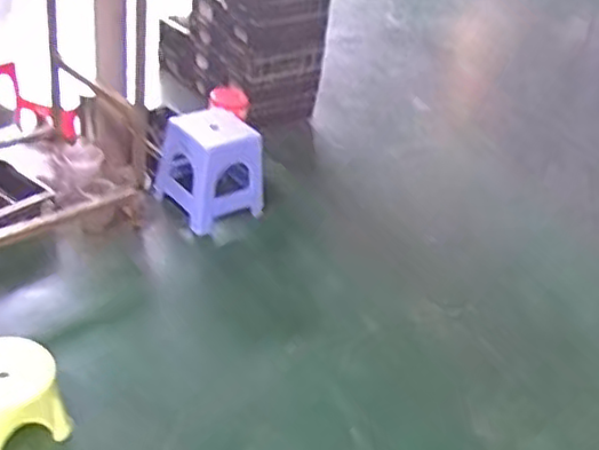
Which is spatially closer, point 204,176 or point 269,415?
point 269,415

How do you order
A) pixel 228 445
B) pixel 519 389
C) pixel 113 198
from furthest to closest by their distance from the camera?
1. pixel 113 198
2. pixel 519 389
3. pixel 228 445

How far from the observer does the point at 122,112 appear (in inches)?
101.64

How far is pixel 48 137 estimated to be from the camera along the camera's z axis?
258.9cm

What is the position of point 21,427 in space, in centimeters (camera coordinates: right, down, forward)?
(-60.1, 43.7, 164.5)

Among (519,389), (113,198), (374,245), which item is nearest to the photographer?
(519,389)

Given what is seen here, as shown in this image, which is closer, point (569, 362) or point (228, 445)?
point (228, 445)

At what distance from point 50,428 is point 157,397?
0.855ft

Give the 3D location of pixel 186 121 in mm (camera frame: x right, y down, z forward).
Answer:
(-354, -323, 2442)

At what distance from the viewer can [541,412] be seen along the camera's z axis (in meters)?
1.974

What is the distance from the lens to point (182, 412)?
6.048ft

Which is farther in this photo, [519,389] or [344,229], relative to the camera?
[344,229]

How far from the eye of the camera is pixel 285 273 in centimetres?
241.9

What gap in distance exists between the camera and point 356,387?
6.547ft

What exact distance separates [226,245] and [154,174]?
1.089 ft

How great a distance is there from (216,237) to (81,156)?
498 millimetres

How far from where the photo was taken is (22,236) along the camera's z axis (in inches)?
84.25

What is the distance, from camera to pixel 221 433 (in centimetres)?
182.0

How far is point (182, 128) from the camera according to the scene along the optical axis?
2451mm

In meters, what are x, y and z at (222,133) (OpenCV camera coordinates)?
(-0.249, -0.294, 2.502)

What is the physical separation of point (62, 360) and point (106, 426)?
0.741 ft

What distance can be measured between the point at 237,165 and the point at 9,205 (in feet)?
2.315

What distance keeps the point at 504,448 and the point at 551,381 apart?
293 millimetres
